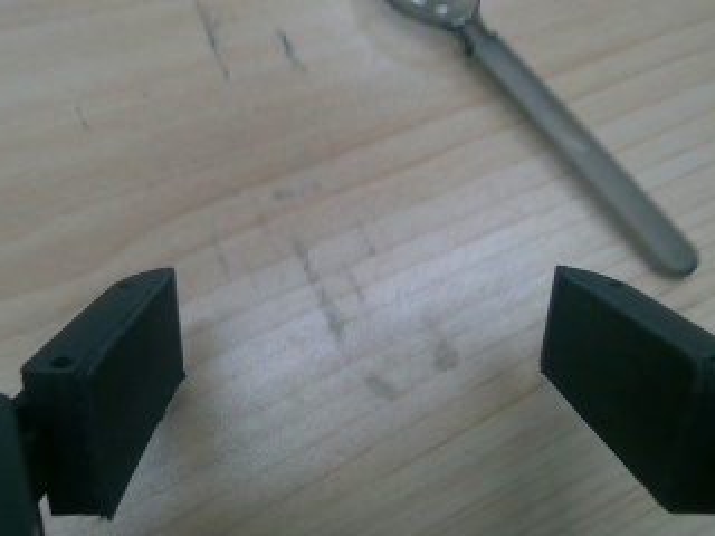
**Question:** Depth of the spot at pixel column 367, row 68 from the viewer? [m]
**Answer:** 0.17 metres

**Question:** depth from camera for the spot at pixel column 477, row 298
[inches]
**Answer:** 6 inches

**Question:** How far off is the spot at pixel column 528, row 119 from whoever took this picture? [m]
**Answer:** 0.17 metres

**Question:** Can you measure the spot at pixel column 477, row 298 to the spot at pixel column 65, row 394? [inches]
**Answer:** 5 inches

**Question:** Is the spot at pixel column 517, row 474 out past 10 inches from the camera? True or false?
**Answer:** false

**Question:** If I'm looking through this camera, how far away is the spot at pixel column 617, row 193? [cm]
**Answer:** 16 centimetres

